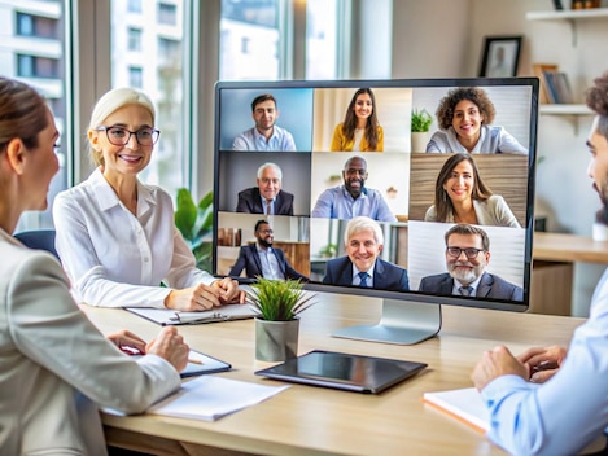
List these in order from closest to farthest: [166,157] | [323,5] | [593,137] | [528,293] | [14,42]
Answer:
1. [593,137]
2. [528,293]
3. [14,42]
4. [166,157]
5. [323,5]

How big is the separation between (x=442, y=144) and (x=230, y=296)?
676 millimetres

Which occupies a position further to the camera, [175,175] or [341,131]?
[175,175]

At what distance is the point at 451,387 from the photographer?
5.05ft

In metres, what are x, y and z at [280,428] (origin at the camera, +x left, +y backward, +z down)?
(0.03, -1.33, 0.29)

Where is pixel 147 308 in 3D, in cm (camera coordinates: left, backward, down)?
(37, -217, 19)

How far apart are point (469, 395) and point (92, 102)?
2030mm

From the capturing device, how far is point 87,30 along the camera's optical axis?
122 inches

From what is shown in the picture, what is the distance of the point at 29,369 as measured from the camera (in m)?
1.35

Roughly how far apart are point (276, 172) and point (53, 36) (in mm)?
1343

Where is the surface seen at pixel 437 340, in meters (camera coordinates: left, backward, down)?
(-0.28, -1.90, 0.24)

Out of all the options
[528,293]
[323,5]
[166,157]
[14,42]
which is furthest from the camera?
[323,5]

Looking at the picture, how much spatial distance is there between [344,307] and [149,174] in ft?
4.95

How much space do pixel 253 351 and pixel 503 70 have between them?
162 inches

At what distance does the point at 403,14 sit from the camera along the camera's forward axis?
16.1ft

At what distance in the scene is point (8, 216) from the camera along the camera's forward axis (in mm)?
1435

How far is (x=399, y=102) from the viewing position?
184cm

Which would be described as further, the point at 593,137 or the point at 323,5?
the point at 323,5

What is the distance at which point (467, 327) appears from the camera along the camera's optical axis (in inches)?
80.2

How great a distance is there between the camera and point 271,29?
14.2ft

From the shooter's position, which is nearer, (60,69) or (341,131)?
(341,131)

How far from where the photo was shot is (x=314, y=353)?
68.9 inches

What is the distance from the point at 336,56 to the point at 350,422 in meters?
3.75
